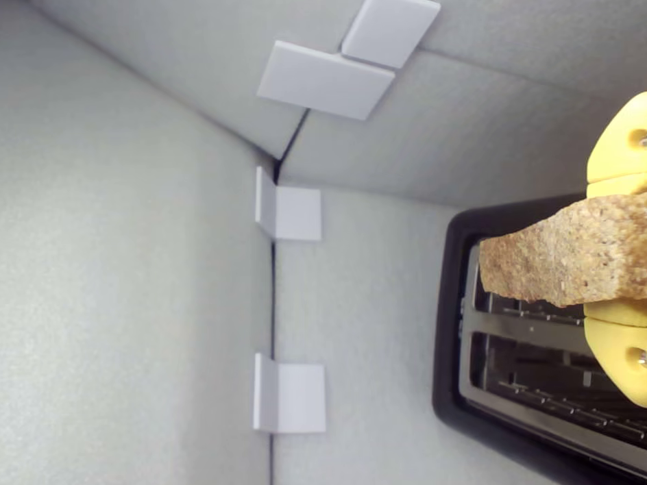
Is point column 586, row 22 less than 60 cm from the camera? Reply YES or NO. YES
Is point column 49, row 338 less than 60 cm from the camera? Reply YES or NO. YES
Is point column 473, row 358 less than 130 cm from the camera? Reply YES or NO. YES
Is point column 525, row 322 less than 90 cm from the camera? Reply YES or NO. YES
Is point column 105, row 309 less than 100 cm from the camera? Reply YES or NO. YES
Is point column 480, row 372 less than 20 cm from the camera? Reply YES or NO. NO
